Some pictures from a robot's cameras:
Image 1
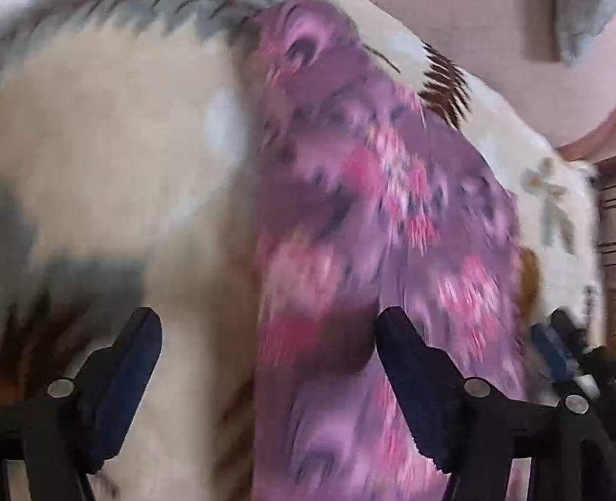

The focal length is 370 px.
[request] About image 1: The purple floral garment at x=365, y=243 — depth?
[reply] About 0.131 metres.
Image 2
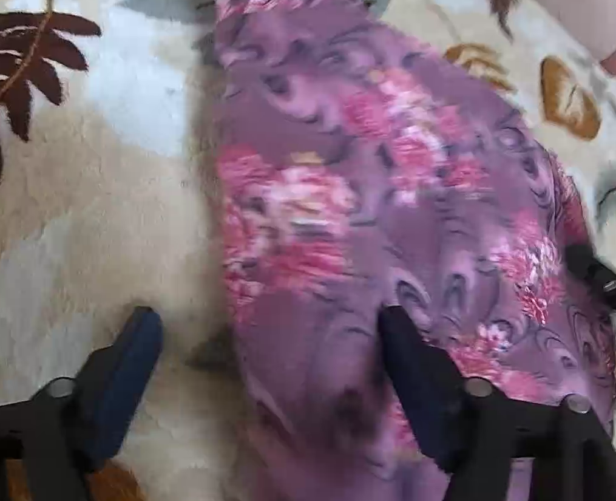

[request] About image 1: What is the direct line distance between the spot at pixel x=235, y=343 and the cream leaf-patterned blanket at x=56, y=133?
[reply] About 0.099 metres.
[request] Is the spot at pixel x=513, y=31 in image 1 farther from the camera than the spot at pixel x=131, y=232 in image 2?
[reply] Yes.
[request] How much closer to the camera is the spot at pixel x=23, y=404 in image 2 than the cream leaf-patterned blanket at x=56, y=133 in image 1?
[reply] 0.044 metres.
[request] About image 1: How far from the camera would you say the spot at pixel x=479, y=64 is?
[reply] About 0.327 metres.
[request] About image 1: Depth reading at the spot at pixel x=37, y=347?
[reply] About 0.092 metres.
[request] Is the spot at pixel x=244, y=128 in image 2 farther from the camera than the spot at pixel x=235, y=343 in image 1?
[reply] No.
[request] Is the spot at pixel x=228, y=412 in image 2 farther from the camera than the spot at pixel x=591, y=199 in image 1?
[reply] No.
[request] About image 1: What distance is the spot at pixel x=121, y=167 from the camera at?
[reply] About 0.117 metres.
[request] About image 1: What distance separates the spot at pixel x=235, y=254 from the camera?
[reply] About 0.135 metres.
